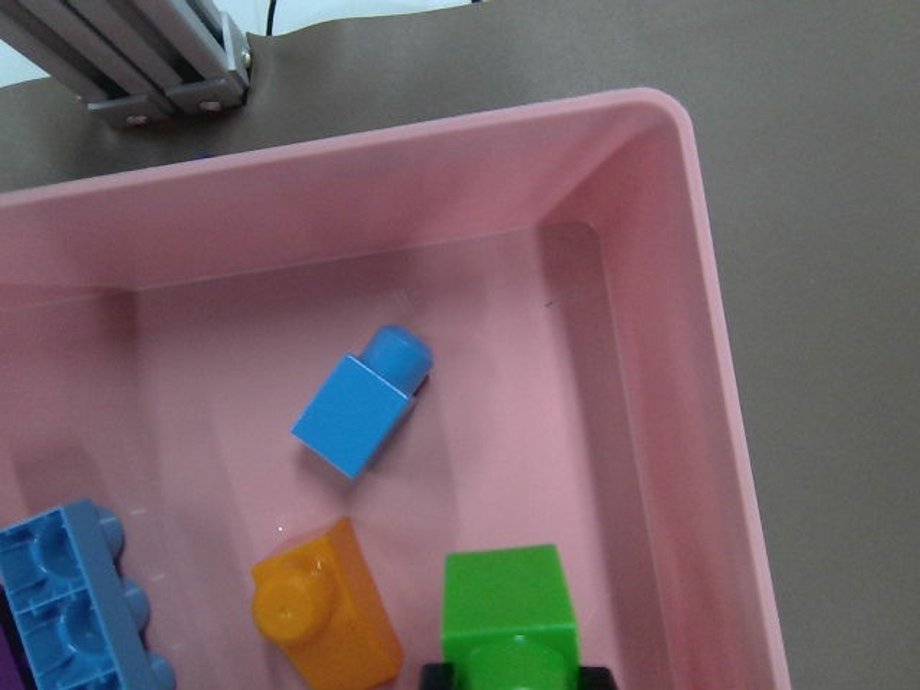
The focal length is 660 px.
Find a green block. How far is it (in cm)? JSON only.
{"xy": [509, 633], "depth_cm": 15.1}
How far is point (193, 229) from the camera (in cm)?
23.8
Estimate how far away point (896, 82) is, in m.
0.291
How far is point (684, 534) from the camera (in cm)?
23.7
